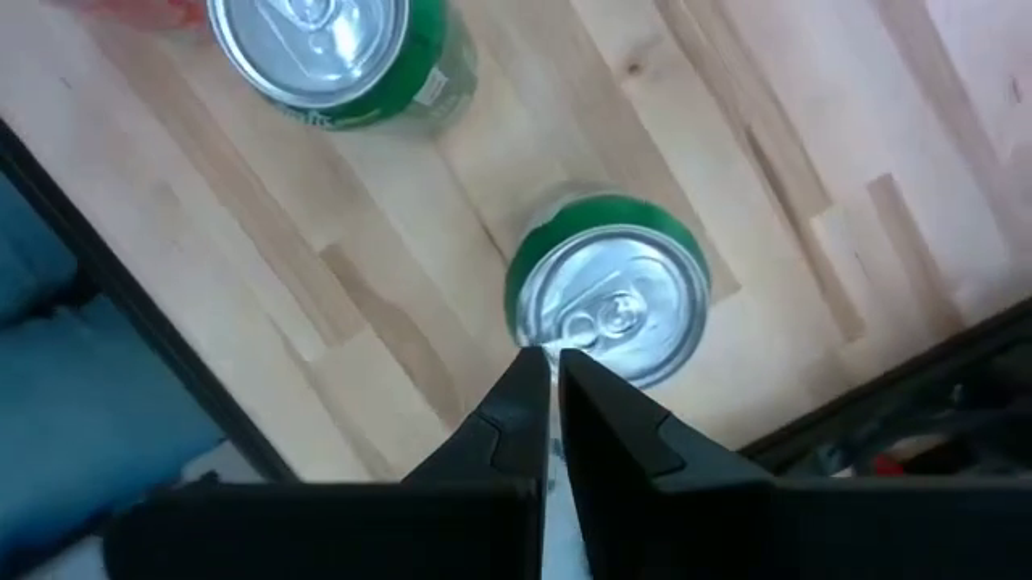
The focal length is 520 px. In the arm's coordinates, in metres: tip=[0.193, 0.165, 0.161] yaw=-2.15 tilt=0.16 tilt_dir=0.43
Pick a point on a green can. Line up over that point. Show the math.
Green can: pixel (611, 305)
Where the gripper would land: (572, 313)
Offset right in the image ≈ 0.011 m
Offset up in the image ≈ 0.003 m
Image right, in the arm's axes = (cos(yaw), sin(yaw)) = (cos(-2.15), sin(-2.15)) = (-0.547, -0.837)
Image up, in the arm's axes = (-sin(yaw), cos(yaw)) = (0.837, -0.547)
Move = offset right × image right + offset up × image up = 0.011 × (-0.547, -0.837) + 0.003 × (0.837, -0.547) = (-0.004, -0.011) m
Goal = tip + move = (0.193, 0.165) + (-0.004, -0.011) = (0.189, 0.154) m
Distance to move = √((-0.004)² + (-0.011)²) = 0.012 m
Lined up to begin with (within 0.02 m)? 0.012 < 0.02, so yes
